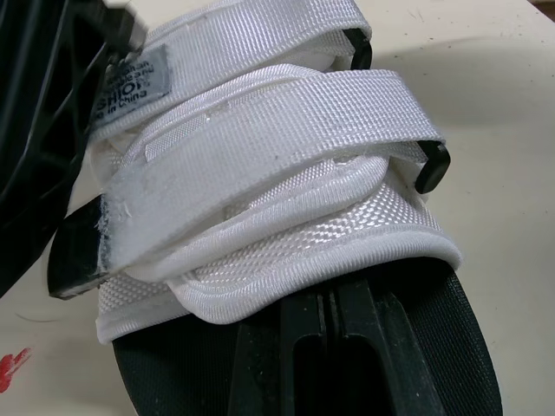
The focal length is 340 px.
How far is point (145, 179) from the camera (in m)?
0.075
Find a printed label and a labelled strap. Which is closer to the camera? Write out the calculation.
Printed label: pixel (140, 82), depth ≈ 8.9 cm
Labelled strap: pixel (334, 114), depth ≈ 6.7 cm
Comparison: 6.7 < 8.9
Closer: labelled strap
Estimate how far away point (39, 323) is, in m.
0.109
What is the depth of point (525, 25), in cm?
20.7
